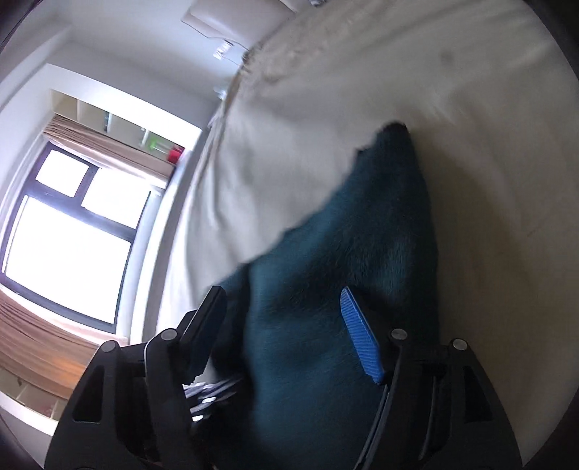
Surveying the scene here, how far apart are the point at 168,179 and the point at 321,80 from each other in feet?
10.65

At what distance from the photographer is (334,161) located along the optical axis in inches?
9.24

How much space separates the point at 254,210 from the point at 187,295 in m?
0.26

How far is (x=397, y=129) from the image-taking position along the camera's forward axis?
0.505 feet

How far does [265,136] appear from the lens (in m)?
0.41

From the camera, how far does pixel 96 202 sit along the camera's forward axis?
2.44 m

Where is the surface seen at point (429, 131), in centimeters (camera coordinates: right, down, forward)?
(12.5, -8.8, 14.8)

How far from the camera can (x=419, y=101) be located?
16.2 centimetres

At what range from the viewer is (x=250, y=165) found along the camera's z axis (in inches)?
16.02

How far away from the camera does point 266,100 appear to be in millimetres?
502

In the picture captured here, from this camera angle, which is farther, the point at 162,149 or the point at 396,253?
the point at 162,149

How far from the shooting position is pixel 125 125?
2.39 meters

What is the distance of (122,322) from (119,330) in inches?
4.54

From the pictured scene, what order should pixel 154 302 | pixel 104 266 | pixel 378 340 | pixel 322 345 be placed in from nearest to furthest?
pixel 378 340, pixel 322 345, pixel 154 302, pixel 104 266

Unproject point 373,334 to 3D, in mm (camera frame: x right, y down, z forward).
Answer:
(35, 39, 76)

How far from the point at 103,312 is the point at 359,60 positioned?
342.4 cm

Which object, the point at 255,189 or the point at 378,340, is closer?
the point at 378,340
